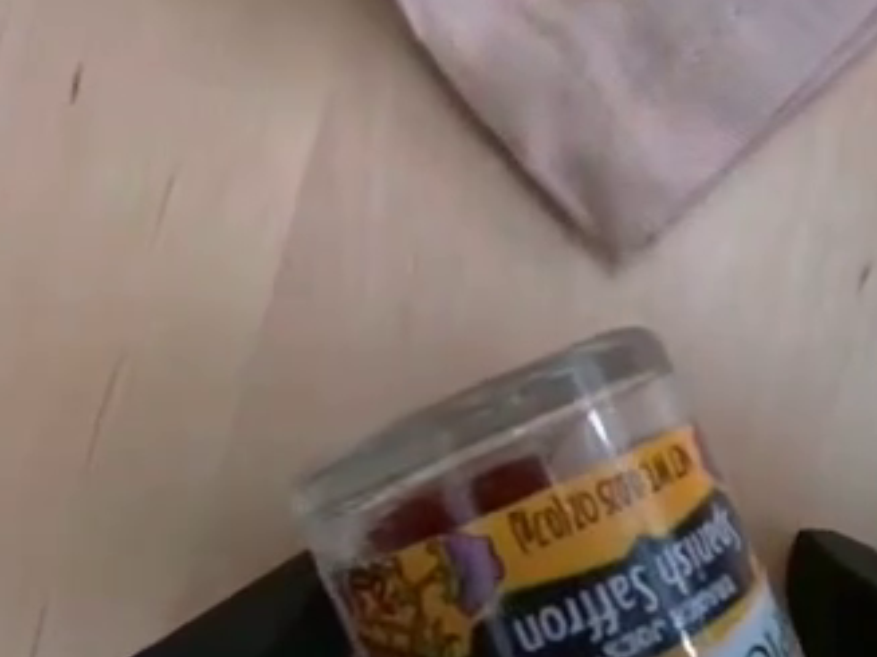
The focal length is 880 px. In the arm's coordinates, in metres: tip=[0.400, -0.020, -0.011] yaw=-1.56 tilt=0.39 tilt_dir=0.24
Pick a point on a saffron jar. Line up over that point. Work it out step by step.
Saffron jar: pixel (564, 599)
Where the gripper would land: (573, 583)
Gap right in the picture ≈ -0.001 m
Gap up in the picture ≈ 0.004 m
Picture right, in the arm's axes = (cos(yaw), sin(yaw)) = (cos(-1.56), sin(-1.56)) = (0.011, -1.000)
Picture up, in the arm's axes = (-sin(yaw), cos(yaw)) = (1.000, 0.011)
Move = gap right · picture right + gap up · picture up = -0.001 · (0.011, -1.000) + 0.004 · (1.000, 0.011) = (0.004, 0.001) m
Target = tip + move = (0.400, -0.020) + (0.004, 0.001) = (0.404, -0.019) m
Distance to move = √(0.004² + 0.001²) = 0.004 m
Lined up already (within 0.02 m)? 0.004 < 0.02, so yes
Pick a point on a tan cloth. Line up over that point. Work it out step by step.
Tan cloth: pixel (650, 52)
Where the gripper would land: (573, 583)
Gap right in the picture ≈ 0.009 m
Gap up in the picture ≈ 0.061 m
Picture right, in the arm's axes = (cos(yaw), sin(yaw)) = (cos(-1.56), sin(-1.56)) = (0.011, -1.000)
Picture up, in the arm's axes = (-sin(yaw), cos(yaw)) = (1.000, 0.011)
Move = gap right · picture right + gap up · picture up = 0.009 · (0.011, -1.000) + 0.061 · (1.000, 0.011) = (0.061, -0.008) m
Target = tip + move = (0.400, -0.020) + (0.061, -0.008) = (0.461, -0.028) m
Distance to move = √(0.061² + (-0.008)²) = 0.062 m
Lined up already (within 0.02 m)? 0.062 ≥ 0.02, so no
